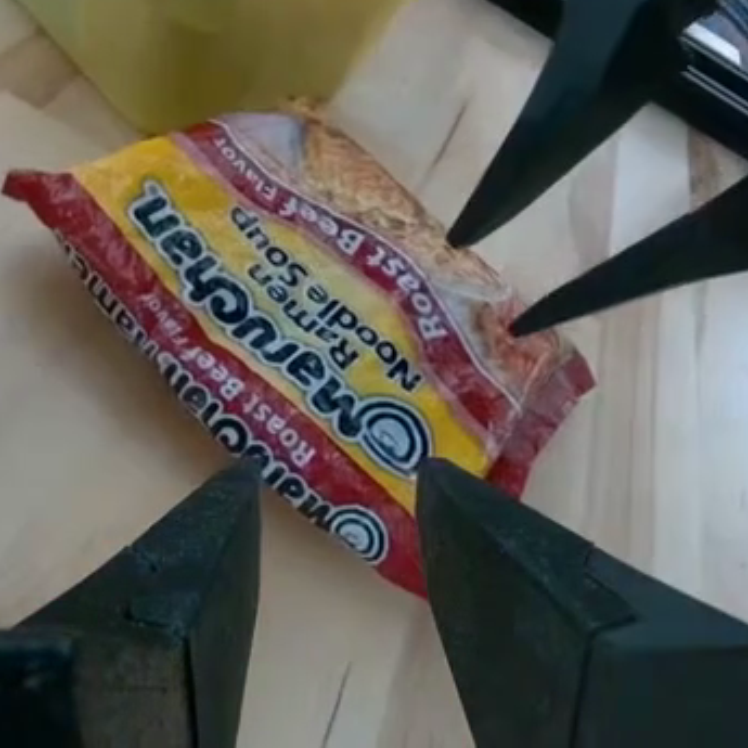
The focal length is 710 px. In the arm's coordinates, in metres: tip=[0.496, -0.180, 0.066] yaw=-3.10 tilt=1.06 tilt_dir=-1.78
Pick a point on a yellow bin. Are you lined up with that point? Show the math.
Yellow bin: pixel (200, 42)
Where the gripper would land if lowered straight down: (211, 607)
Error right in the image: about -0.027 m
Error up in the image: about 0.144 m
Image right, in the arm's axes = (cos(yaw), sin(yaw)) = (cos(-3.10), sin(-3.10)) = (-0.999, -0.042)
Image up, in the arm's axes = (-sin(yaw), cos(yaw)) = (0.042, -0.999)
Move = error right * image right + error up * image up = -0.027 * (-0.999, -0.042) + 0.144 * (0.042, -0.999) = (0.033, -0.143) m
Goal = tip + move = (0.496, -0.180) + (0.033, -0.143) = (0.529, -0.323) m
Distance to move = sqrt(0.033^2 + (-0.143)^2) = 0.147 m
Lined up (within 0.02 m)? 0.147 >= 0.02, so no
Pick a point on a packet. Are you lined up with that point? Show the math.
Packet: pixel (263, 261)
Where the gripper would land if lowered straight down: (211, 607)
Error right in the image: about 0.000 m
Error up in the image: about 0.082 m
Image right, in the arm's axes = (cos(yaw), sin(yaw)) = (cos(-3.10), sin(-3.10)) = (-0.999, -0.042)
Image up, in the arm's axes = (-sin(yaw), cos(yaw)) = (0.042, -0.999)
Move = error right * image right + error up * image up = 0.000 * (-0.999, -0.042) + 0.082 * (0.042, -0.999) = (0.003, -0.082) m
Goal = tip + move = (0.496, -0.180) + (0.003, -0.082) = (0.499, -0.262) m
Distance to move = sqrt(0.003^2 + (-0.082)^2) = 0.082 m
Lined up (within 0.02 m)? 0.082 >= 0.02, so no
